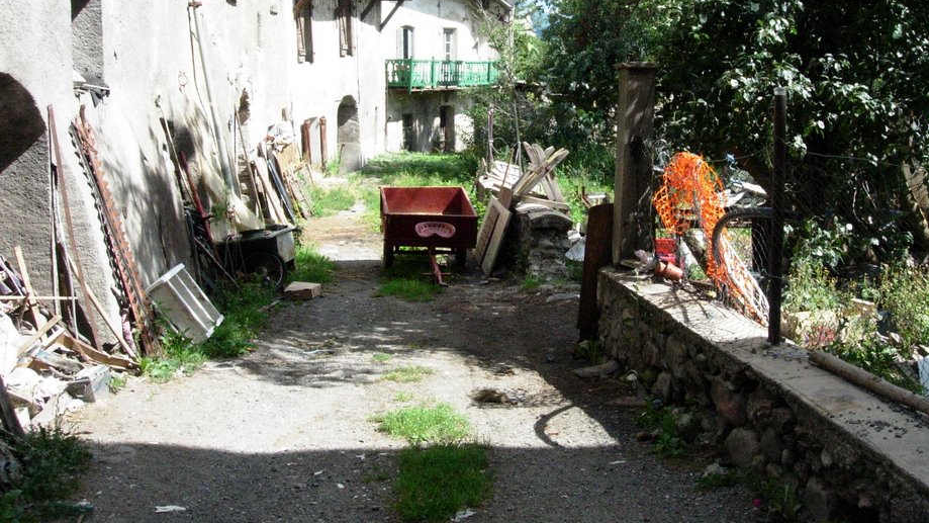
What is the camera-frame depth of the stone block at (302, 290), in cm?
1046.1
